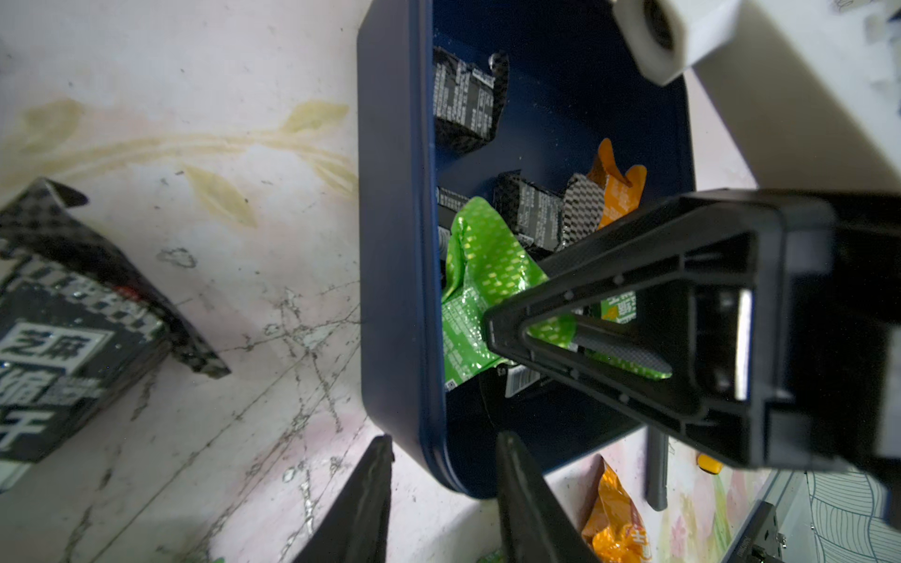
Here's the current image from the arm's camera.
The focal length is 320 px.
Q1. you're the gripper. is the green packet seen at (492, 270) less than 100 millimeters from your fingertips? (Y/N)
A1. Y

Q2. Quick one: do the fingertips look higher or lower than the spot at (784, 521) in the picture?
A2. higher

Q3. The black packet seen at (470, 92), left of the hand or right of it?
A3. right

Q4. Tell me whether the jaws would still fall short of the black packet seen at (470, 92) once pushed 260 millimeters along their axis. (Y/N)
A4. N

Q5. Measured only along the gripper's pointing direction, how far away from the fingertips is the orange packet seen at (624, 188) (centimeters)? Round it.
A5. about 15 centimeters

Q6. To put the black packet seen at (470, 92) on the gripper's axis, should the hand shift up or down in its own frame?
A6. up

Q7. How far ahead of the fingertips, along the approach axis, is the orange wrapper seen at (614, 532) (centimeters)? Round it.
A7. about 4 centimeters

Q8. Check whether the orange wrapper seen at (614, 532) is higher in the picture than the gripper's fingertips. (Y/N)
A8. N

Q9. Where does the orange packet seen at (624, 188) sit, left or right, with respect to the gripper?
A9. right

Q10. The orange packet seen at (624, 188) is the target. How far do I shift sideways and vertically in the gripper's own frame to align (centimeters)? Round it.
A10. 12 centimeters right / 4 centimeters up

